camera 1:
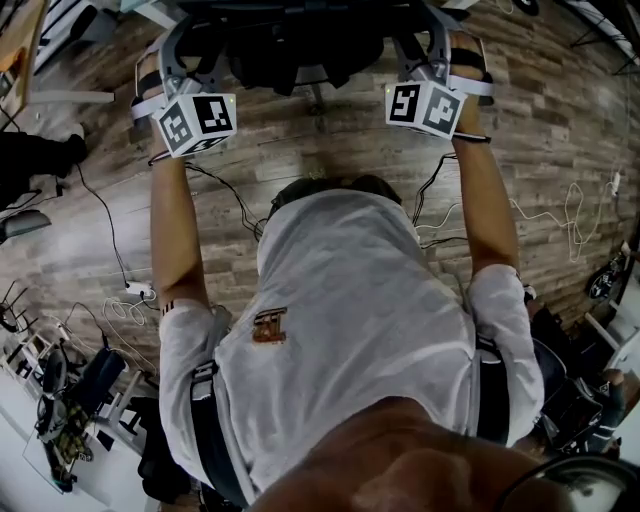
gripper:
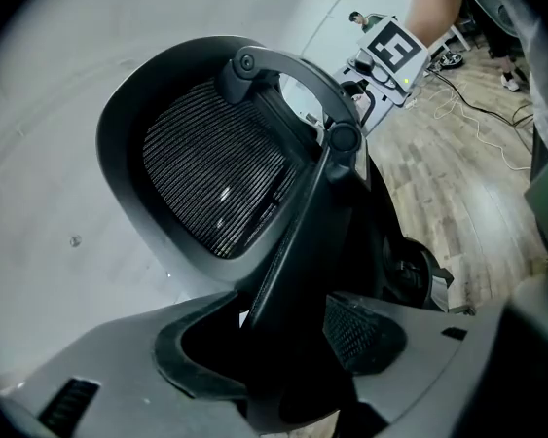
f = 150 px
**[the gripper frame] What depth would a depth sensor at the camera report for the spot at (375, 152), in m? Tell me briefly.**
2.50 meters from the camera.

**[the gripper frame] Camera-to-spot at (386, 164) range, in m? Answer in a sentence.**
I'd say 2.00 meters.

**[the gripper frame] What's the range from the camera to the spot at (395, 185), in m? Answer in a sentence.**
It's 1.63 meters away.

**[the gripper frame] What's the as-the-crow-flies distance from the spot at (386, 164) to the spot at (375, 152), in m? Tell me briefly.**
Looks like 0.70 meters.

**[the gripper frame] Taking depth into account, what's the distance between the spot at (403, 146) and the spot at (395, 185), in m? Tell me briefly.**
~0.85 meters

